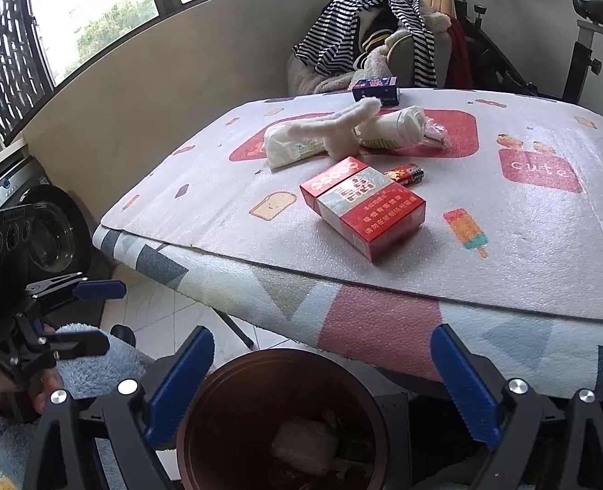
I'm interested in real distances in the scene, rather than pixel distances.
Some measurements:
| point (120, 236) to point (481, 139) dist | 20.9 in. |
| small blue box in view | Yes. |
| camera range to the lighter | 9.5 in. |
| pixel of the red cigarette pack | (364, 208) |
